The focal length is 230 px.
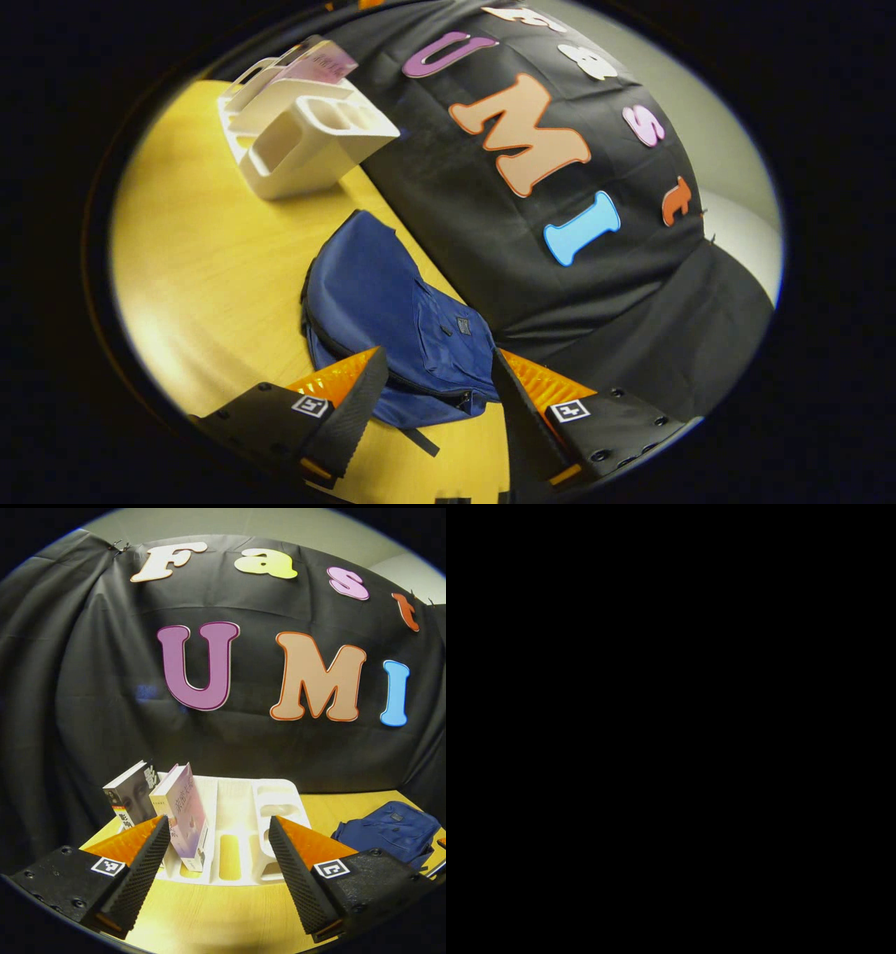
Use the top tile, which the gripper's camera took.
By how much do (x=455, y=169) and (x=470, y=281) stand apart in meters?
0.383

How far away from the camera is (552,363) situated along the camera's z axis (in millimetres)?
703

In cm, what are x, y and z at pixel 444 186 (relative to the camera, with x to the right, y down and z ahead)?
(-0.9, -22.4, 59.8)

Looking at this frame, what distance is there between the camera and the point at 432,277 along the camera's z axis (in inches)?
24.22

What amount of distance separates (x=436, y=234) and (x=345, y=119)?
0.451 m

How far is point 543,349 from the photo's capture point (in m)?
0.742

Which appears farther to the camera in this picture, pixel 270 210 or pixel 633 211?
pixel 633 211

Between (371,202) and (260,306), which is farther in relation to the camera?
(371,202)

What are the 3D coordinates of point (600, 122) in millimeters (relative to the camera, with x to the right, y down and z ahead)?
(472, -475, 445)

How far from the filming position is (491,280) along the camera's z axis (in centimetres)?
68.8

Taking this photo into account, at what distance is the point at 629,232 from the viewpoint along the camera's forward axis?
1.953 feet

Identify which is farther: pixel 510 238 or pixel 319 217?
pixel 510 238

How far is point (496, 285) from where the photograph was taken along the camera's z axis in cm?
69.5

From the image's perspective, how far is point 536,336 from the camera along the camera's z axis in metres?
0.737

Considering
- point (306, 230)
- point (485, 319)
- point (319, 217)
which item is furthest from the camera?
point (485, 319)

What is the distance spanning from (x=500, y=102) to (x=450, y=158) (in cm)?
24.9

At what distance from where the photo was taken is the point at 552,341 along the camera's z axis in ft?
2.409

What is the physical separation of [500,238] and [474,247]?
3.16 inches

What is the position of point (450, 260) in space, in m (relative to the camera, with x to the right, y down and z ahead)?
(0.009, 0.009, 0.674)

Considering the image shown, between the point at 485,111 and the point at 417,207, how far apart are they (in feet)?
1.251

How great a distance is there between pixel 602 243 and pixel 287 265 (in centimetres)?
81.3

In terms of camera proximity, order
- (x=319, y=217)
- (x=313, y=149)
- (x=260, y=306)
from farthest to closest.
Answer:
(x=319, y=217), (x=313, y=149), (x=260, y=306)

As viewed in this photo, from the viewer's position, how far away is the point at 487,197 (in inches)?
23.42
